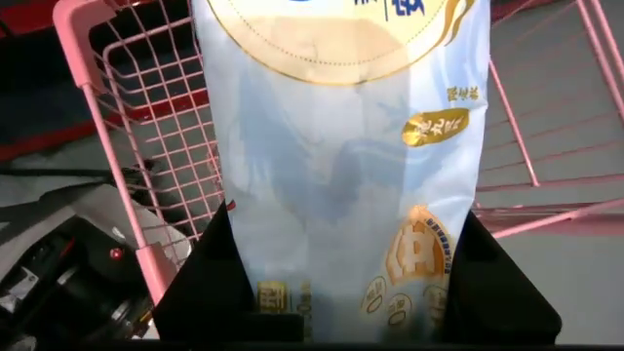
* **distance camera to the spot at pixel (39,253):** 74 cm.
* **the spot at pixel (133,294)-to-spot at pixel (57,157) depth gap:** 18 cm.
* **farther item, the spot at pixel (529,43) vs the spot at pixel (57,214):** The spot at pixel (529,43).
* **viewer distance to the spot at pixel (138,297):** 79 cm.
* **the spot at pixel (620,288) observed depth:** 111 cm.
